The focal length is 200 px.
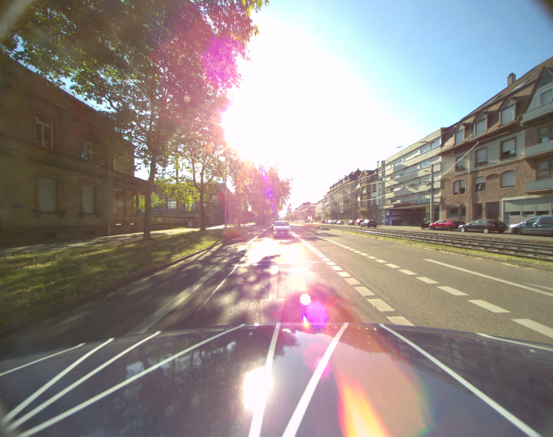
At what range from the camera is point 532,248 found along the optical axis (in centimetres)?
963

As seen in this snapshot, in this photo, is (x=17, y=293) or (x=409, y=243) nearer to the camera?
(x=17, y=293)

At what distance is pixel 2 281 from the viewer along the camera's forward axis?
195 inches

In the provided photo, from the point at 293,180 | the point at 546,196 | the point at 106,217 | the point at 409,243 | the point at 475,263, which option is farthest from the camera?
the point at 293,180

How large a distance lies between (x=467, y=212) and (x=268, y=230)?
1108 inches

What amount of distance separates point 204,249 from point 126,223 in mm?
12489

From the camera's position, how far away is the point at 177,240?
14.3 metres

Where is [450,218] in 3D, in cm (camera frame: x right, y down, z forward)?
(2682, -2, 3042)

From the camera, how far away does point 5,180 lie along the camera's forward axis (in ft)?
34.1

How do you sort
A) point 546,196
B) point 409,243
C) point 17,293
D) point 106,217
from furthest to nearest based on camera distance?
point 546,196 → point 106,217 → point 409,243 → point 17,293

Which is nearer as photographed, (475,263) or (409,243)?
(475,263)

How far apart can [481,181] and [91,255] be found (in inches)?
1540

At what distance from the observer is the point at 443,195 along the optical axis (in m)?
31.4

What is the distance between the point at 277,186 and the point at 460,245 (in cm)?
4640

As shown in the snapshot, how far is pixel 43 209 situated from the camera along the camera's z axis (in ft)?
40.0

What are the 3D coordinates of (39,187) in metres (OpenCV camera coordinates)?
(-14.01, -1.82, 12.03)

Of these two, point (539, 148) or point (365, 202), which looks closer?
point (539, 148)

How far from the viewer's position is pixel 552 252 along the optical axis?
890 cm

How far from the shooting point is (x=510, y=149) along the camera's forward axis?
22.6 m

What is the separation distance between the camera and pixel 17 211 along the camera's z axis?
10849 millimetres

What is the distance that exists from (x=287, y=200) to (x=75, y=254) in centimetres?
6126

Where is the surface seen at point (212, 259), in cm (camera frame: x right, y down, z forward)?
(-287, 184, 896)

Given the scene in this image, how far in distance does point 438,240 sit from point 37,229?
1038 inches
